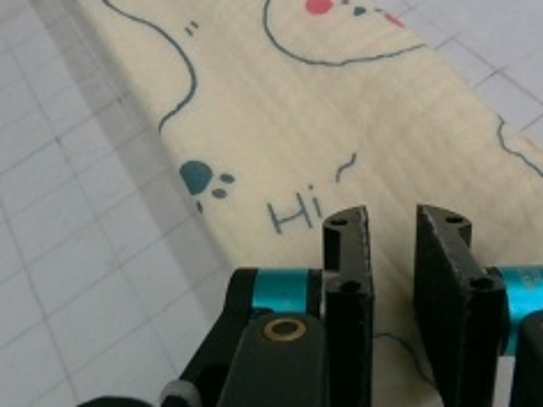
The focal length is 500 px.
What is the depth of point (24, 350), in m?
0.13
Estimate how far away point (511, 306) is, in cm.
7.6
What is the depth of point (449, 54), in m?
0.15
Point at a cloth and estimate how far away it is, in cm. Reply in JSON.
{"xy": [318, 120], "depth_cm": 14.0}
